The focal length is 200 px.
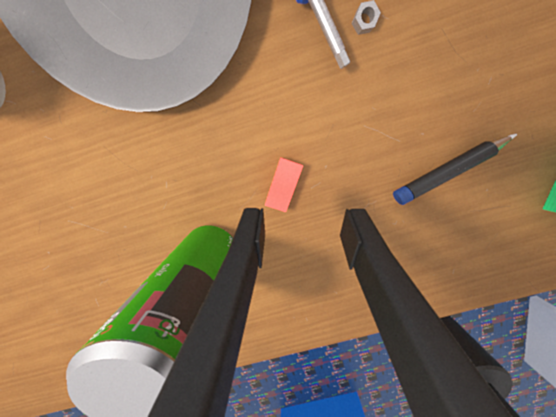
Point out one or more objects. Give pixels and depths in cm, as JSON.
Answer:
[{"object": "block", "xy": [283, 184], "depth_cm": 18.5}, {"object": "marker", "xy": [450, 169], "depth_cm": 18.1}, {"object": "nut", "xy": [370, 12], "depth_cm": 15.4}, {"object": "can", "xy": [147, 331], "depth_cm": 9.1}]

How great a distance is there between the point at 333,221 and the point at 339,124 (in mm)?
93

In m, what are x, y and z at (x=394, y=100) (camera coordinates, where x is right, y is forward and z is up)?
(0.101, 0.177, 0.094)

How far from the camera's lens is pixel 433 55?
16.7 cm

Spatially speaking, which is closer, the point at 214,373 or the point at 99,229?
the point at 214,373

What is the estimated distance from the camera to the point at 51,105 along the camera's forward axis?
17.3 cm

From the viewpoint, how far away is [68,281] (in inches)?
8.89

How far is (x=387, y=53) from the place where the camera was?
166mm

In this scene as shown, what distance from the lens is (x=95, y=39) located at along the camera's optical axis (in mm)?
156

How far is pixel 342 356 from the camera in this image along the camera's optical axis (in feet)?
4.709

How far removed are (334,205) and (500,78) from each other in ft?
0.567

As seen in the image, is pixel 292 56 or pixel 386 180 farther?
pixel 386 180

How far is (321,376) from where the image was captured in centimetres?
149.3

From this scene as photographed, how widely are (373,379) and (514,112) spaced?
6.424 ft

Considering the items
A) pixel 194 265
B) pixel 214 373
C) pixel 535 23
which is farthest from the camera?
pixel 535 23

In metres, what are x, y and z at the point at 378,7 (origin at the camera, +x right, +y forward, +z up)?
(0.077, 0.157, 0.154)

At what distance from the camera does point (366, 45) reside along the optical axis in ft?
0.538

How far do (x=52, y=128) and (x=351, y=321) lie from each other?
1.190 ft
